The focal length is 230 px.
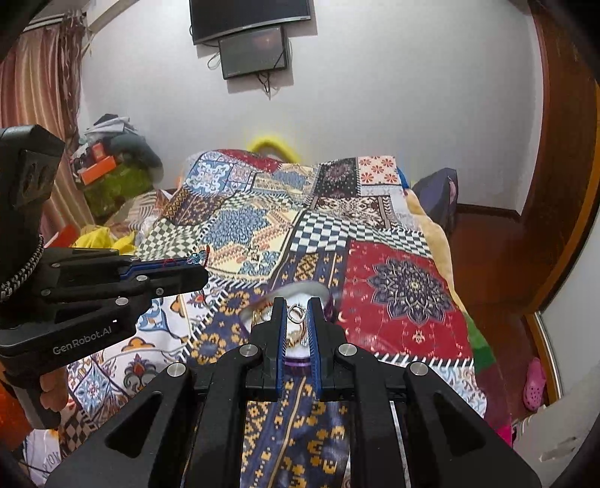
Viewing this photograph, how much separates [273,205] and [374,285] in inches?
10.76

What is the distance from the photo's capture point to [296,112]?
1.222m

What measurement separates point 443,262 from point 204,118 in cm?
155.7

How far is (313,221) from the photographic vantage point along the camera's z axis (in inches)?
15.83

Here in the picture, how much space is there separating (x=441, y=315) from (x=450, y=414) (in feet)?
0.697

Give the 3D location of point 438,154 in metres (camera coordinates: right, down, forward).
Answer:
(0.960, -0.614, 1.207)

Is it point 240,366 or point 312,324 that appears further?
point 312,324

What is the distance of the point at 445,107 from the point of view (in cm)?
99.8

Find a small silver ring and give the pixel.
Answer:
[296, 312]

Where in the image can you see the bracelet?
(197, 258)

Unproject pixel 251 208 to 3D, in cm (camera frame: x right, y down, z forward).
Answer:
(-8.0, -7.9, 45.3)

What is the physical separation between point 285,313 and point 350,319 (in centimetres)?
15.0

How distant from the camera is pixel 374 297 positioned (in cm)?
25.3

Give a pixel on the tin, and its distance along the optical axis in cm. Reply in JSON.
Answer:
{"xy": [300, 290], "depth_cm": 25.4}

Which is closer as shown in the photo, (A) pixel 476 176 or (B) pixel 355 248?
(B) pixel 355 248

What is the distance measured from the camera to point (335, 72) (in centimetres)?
102.8

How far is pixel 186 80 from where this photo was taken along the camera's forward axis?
1124 mm

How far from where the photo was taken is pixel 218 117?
129.0 cm

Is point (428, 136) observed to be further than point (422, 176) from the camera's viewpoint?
No

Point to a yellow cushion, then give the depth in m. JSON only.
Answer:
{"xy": [268, 144], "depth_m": 1.358}

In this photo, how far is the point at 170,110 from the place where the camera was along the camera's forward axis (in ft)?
4.152
